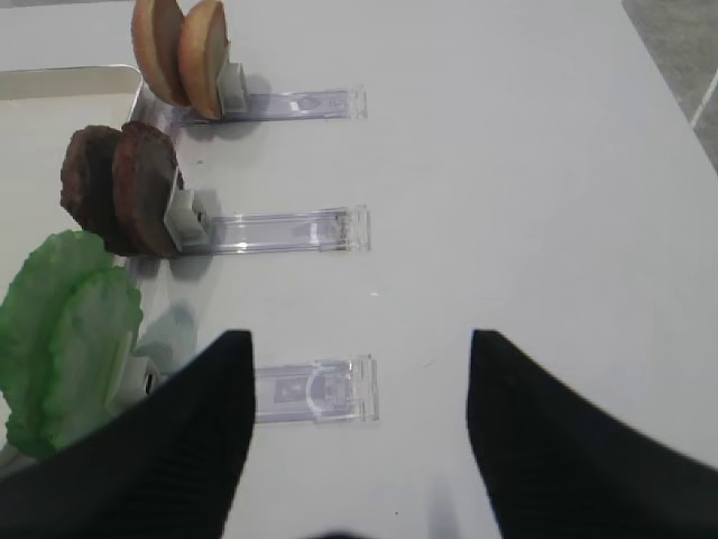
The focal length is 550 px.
Give the depth of the lettuce @ (68, 337) relative to the camera. [centimeters]
~25.0 centimeters

By how much, and which way, is the lettuce @ (68, 337) off to the side of the gripper, in centimeters?
Left 13.2 centimeters

